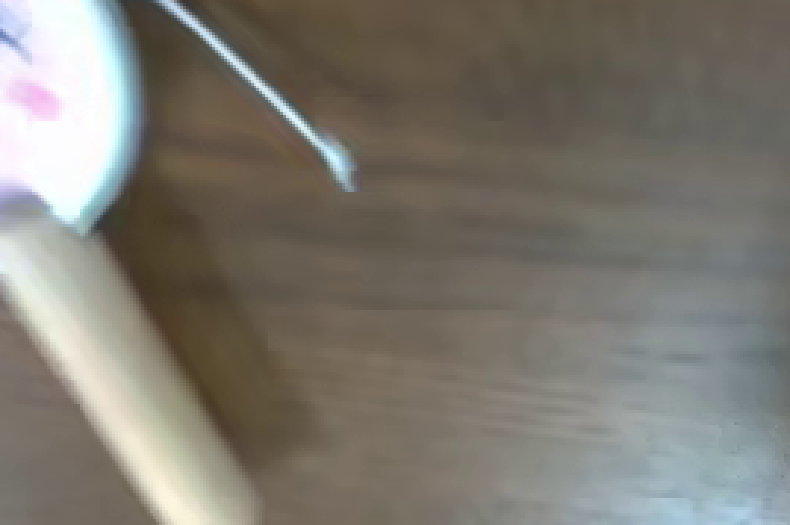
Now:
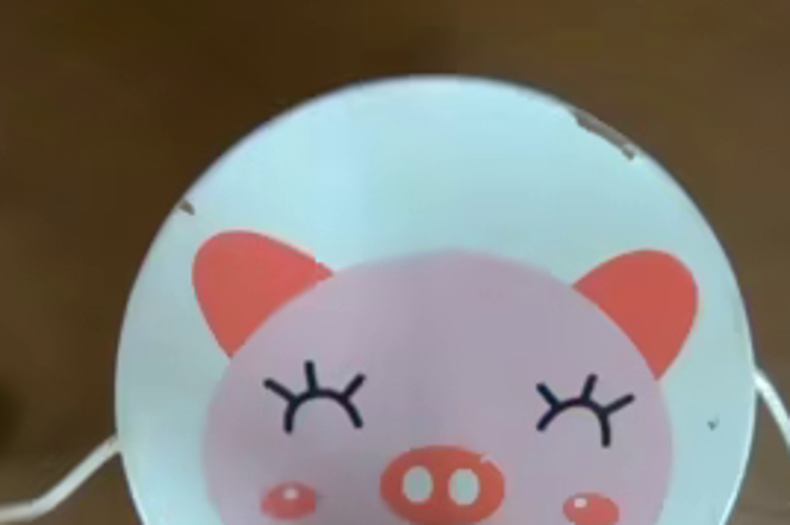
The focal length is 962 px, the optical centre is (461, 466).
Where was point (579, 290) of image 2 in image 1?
out of view
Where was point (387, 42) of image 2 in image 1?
out of view
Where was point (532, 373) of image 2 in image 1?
out of view
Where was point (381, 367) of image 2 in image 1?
out of view
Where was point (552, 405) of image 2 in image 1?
out of view
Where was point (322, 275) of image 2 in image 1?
out of view
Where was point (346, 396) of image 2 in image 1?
out of view
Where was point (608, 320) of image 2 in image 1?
out of view
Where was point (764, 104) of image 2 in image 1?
out of view
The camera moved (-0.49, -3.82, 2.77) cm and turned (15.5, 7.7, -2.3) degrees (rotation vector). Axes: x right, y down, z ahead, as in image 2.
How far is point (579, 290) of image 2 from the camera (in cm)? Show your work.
Same point in image 1: out of view, so can't triangulate
Depth by eye ~ 6.8 cm
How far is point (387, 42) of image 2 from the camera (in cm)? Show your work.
Same point in image 1: out of view, so can't triangulate
Depth by eye ~ 9.7 cm
